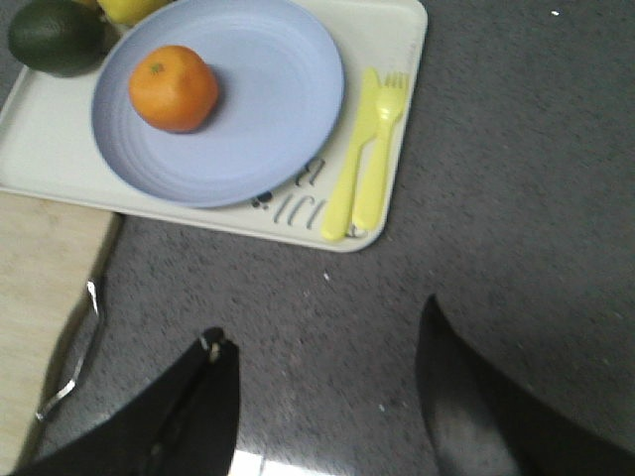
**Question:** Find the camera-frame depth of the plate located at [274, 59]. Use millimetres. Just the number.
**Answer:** 473

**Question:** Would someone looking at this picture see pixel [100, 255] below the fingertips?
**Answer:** no

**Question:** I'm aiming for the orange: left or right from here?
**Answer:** left

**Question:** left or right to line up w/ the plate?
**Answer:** left

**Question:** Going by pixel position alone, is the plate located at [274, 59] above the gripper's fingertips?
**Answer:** yes

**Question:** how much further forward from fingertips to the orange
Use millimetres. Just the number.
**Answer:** 316

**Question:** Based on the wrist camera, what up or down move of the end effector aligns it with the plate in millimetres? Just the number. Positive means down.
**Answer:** -56

